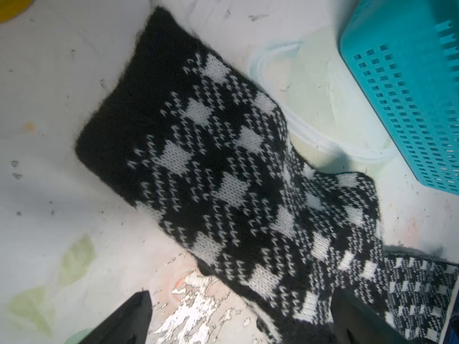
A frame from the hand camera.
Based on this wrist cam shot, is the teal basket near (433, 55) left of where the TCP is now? no
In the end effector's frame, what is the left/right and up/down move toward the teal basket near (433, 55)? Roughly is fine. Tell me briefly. It's 0.15 meters right and 0.10 meters up.
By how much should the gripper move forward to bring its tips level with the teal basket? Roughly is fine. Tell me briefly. Looks like 0.12 meters.
